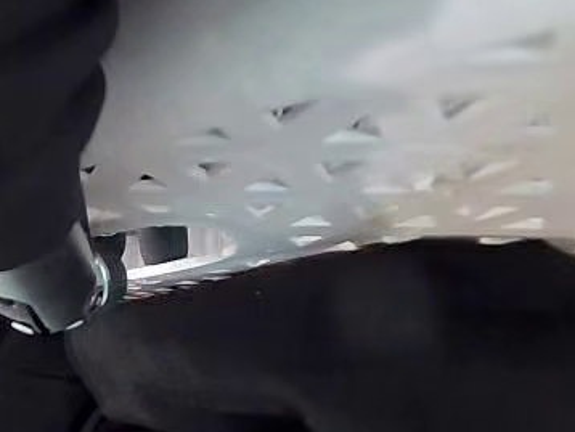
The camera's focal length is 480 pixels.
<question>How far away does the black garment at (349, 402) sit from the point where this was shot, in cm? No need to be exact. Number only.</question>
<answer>14</answer>
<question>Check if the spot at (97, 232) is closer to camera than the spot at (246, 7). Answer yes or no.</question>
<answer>no</answer>
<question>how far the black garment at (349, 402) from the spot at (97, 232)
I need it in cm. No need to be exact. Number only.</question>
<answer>8</answer>
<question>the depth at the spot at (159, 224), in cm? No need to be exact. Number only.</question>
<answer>11</answer>
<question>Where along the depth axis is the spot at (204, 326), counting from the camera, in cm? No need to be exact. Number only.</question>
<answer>15</answer>
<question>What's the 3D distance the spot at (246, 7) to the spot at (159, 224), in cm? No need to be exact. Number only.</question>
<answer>7</answer>
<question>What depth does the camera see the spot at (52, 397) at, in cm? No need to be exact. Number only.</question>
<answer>18</answer>
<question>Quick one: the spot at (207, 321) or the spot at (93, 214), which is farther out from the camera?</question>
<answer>spot at (207, 321)</answer>
